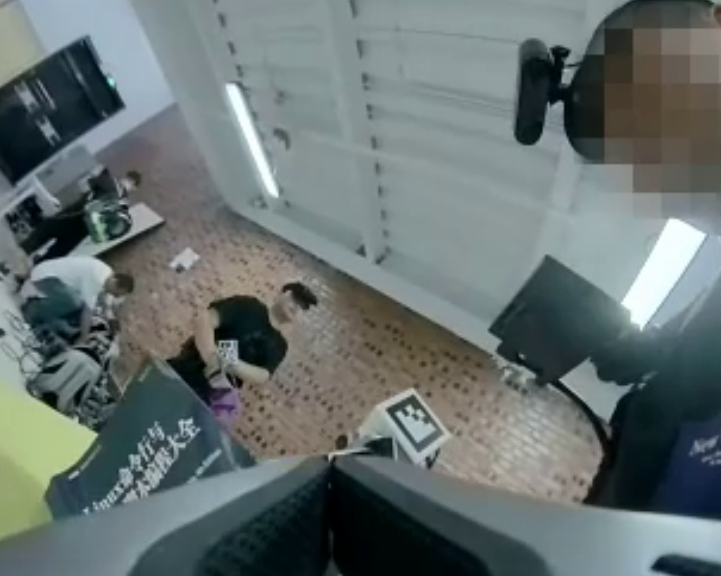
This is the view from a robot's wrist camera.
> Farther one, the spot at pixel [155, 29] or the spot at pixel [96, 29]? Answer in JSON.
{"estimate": "spot at pixel [96, 29]"}
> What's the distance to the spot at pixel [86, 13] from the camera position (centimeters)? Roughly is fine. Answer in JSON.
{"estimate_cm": 494}
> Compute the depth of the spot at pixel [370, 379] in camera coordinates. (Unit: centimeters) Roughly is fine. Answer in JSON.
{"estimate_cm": 284}
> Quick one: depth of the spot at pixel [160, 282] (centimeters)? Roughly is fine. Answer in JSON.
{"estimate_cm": 380}
